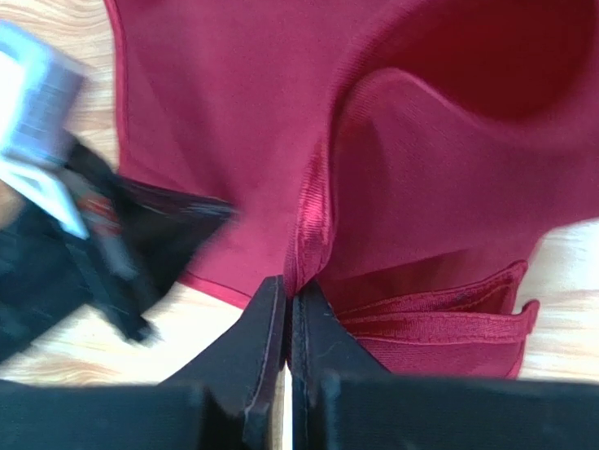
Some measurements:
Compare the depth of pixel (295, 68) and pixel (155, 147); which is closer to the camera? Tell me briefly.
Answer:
Looks like pixel (295, 68).
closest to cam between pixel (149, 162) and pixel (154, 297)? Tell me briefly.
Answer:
Pixel (154, 297).
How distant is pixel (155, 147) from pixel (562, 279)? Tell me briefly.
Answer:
Looks like 26.0 centimeters.
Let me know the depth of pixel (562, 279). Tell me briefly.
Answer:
Approximately 27.5 centimeters.
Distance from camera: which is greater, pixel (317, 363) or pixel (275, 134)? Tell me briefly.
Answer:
The more distant is pixel (275, 134).
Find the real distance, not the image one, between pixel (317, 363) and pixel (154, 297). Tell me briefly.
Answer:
Estimated: 21.1 centimeters.
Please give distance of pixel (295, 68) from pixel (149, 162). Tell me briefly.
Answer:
I'd say 12.8 centimeters.
